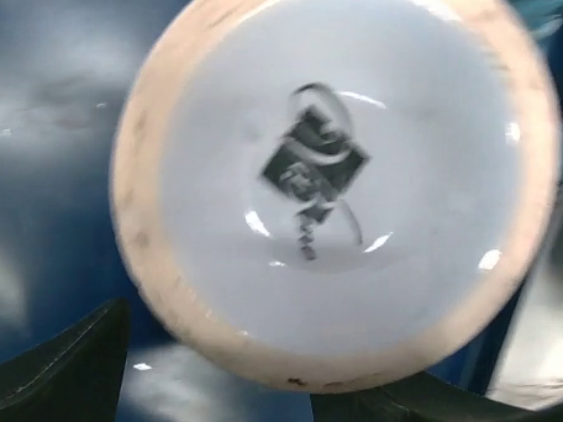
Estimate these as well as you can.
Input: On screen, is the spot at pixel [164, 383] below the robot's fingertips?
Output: Yes.
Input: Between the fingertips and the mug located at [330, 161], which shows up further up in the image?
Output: In the image, the mug located at [330, 161] appears further up.
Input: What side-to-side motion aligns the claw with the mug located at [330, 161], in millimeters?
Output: About 21 millimeters right, I think.
